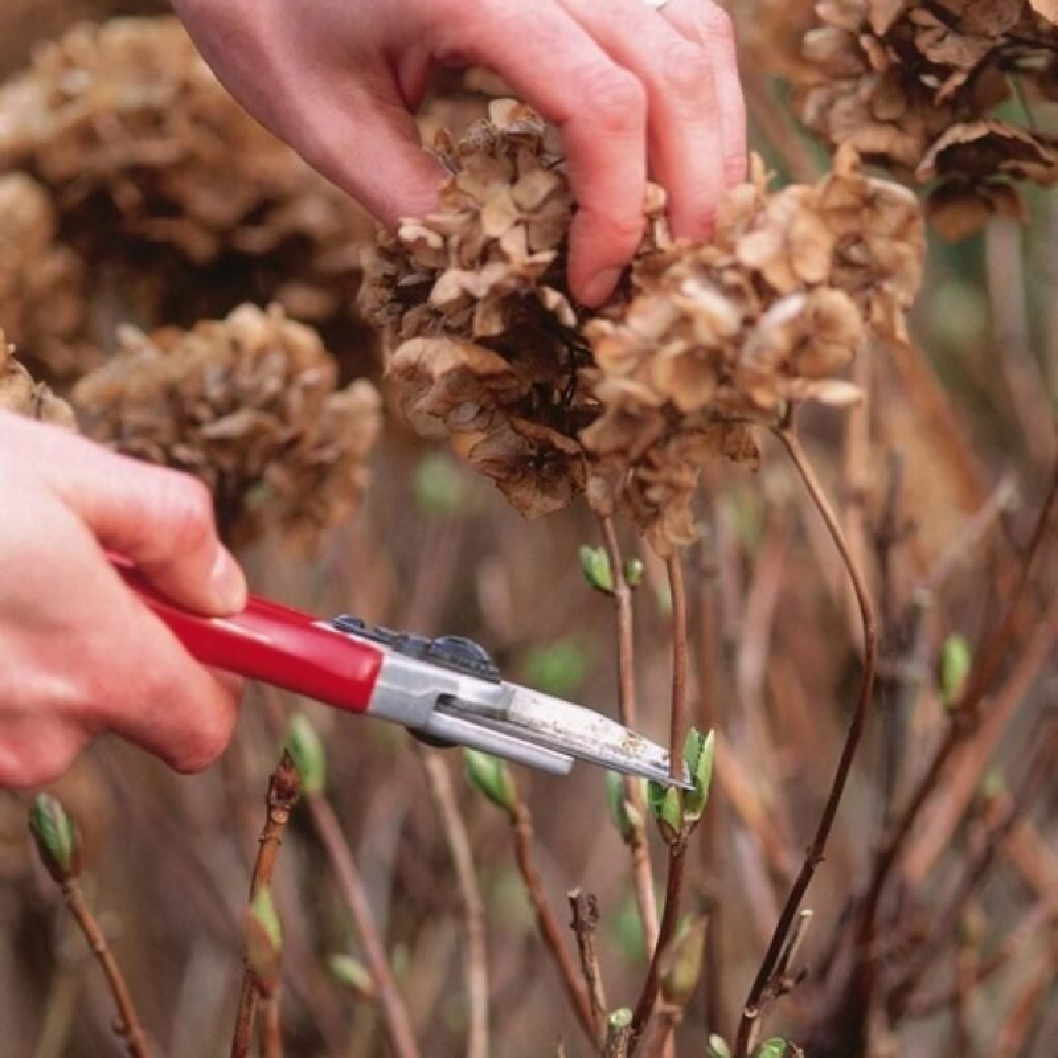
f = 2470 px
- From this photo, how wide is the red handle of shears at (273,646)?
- 1.8 centimetres
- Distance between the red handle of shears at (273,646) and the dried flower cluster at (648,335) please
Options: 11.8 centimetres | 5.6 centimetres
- 11.8 centimetres
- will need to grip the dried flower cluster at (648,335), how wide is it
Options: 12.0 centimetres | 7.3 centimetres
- 12.0 centimetres
